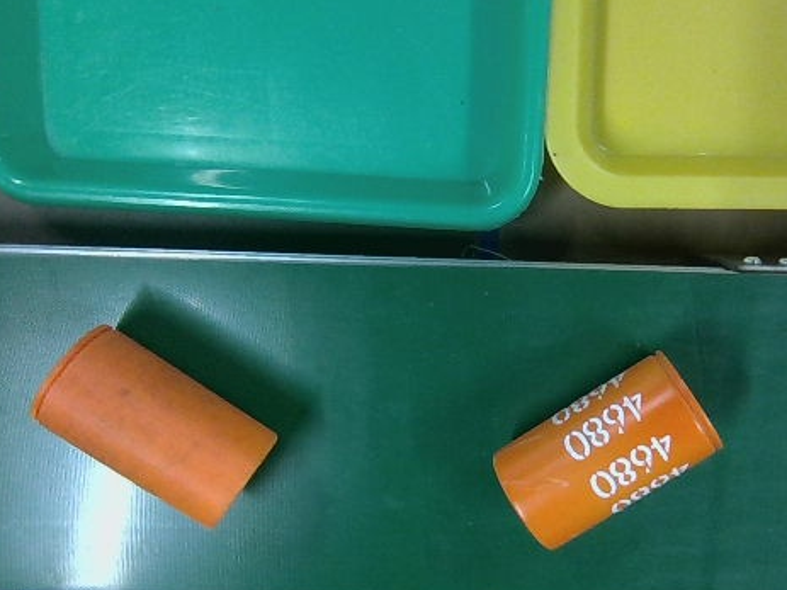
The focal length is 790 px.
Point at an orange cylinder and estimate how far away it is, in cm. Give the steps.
Pixel: (111, 398)
Edge pixels: (58, 363), (246, 483)
Size in the image = √((246 - 58)² + (483 - 363)²) = 223 px
Real size ≈ 8.5 cm
Distance from the camera = focal length · real size / size in the image = 790 · 8.5 / 223 = 30.1 cm
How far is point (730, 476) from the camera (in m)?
0.342
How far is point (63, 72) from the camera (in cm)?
35.7
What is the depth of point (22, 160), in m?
0.352
